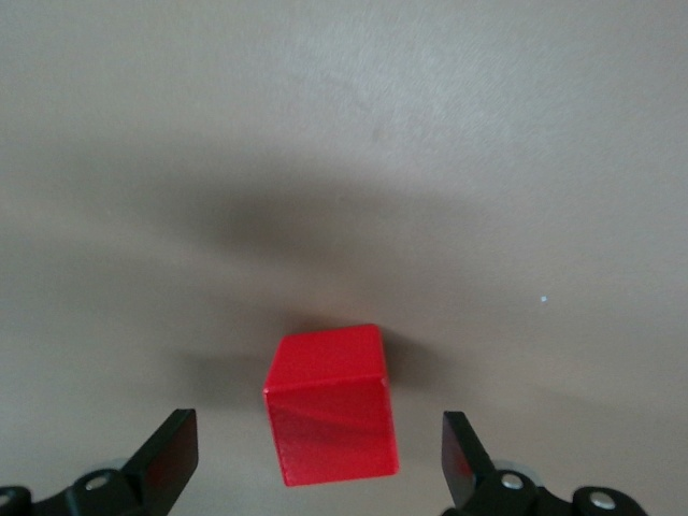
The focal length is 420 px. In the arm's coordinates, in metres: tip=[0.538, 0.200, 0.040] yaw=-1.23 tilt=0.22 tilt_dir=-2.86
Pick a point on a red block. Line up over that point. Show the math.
Red block: at (326, 391)
Going straight down, the gripper lands at: (321, 420)
Offset right in the picture ≈ 0.002 m
Offset up in the picture ≈ 0.015 m
Picture right, in the arm's axes = (cos(yaw), sin(yaw)) = (cos(-1.23), sin(-1.23)) = (0.334, -0.942)
Picture up, in the arm's axes = (-sin(yaw), cos(yaw)) = (0.942, 0.334)
Move = offset right × picture right + offset up × picture up = 0.002 × (0.334, -0.942) + 0.015 × (0.942, 0.334) = (0.015, 0.003) m
New position = tip + move = (0.538, 0.200) + (0.015, 0.003) = (0.553, 0.203) m
Length of the move = √(0.015² + 0.003²) = 0.015 m
Lined up already (within 0.02 m)? 0.015 < 0.02, so yes
